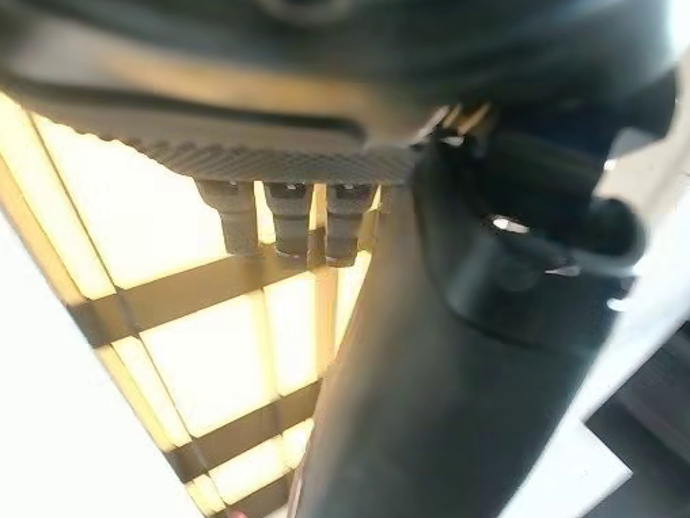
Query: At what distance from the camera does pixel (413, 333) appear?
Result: The depth is 2.4 in.
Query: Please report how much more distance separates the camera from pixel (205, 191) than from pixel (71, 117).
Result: Estimated 1.9 in.
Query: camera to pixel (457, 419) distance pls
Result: About 2.5 in.
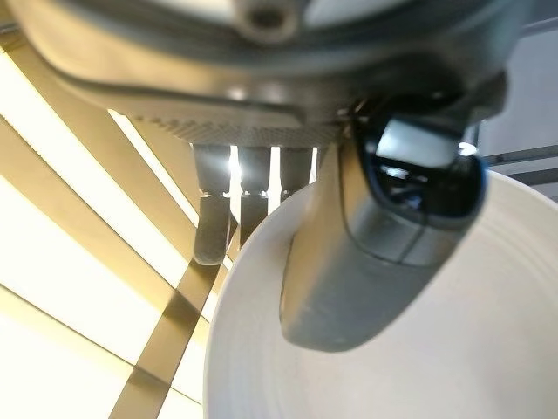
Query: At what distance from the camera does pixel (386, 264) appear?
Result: The depth is 2.0 in.
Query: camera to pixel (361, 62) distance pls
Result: About 1.5 in.
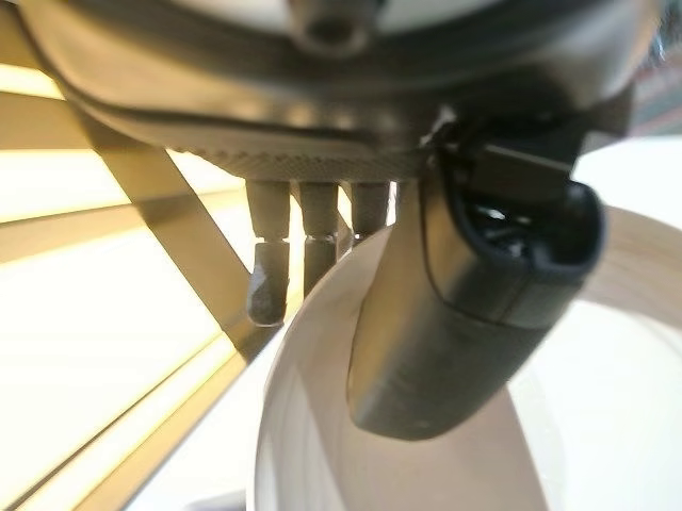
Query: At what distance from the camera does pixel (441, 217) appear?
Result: The depth is 2.1 in.
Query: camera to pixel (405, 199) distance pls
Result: About 2.8 in.
